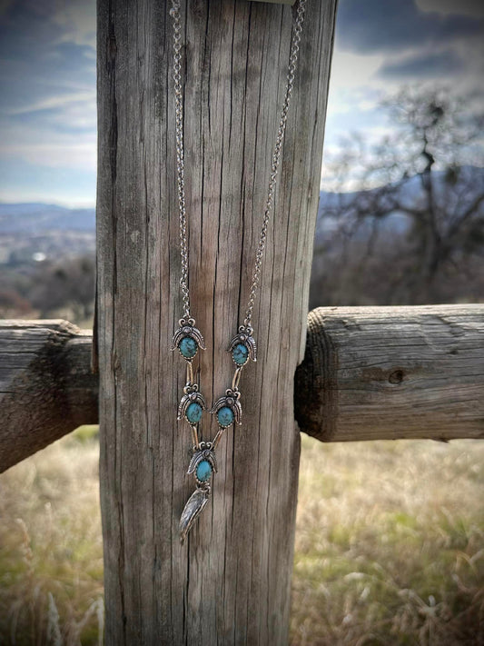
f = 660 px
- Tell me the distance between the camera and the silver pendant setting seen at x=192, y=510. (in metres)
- 0.332 meters
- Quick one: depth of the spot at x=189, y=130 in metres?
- 0.311 meters
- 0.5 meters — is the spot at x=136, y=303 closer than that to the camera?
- yep
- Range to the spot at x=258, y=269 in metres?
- 0.326 meters
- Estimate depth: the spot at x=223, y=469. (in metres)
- 0.341 meters
